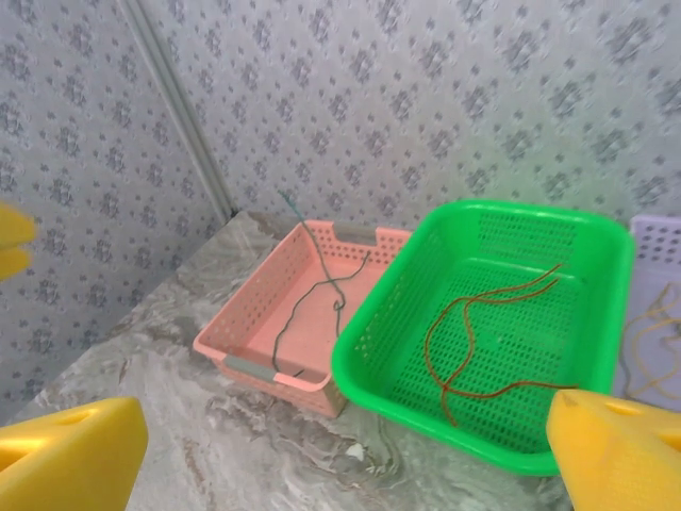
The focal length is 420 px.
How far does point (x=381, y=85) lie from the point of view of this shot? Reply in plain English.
Point (x=381, y=85) lies at roughly 64.9 centimetres from the camera.
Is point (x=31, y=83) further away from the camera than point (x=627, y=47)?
yes
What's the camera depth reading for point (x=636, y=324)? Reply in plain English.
The picture puts point (x=636, y=324) at a depth of 51.2 centimetres.
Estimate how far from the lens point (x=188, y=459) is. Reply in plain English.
The picture puts point (x=188, y=459) at a depth of 51.0 centimetres.
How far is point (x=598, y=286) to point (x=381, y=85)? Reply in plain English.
A string stretched from point (x=598, y=286) to point (x=381, y=85) would measure 42.3 centimetres.
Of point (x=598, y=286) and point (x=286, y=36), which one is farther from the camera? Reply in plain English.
Between point (x=598, y=286) and point (x=286, y=36), the one that lies farther from the camera is point (x=286, y=36).
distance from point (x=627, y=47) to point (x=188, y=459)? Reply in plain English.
The 3D distance between point (x=627, y=47) and point (x=188, y=459) comes to 71.7 centimetres.
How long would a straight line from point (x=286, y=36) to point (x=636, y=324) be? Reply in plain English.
The straight-line distance between point (x=286, y=36) and point (x=636, y=324) is 65.5 centimetres.
